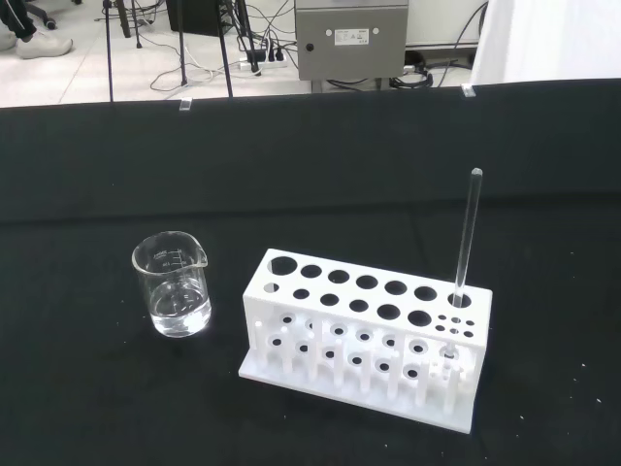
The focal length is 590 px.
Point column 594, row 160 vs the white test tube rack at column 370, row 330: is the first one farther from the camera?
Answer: yep
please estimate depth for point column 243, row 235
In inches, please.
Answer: 30.2
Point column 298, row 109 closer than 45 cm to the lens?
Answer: nope
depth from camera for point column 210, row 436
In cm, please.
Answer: 55.1
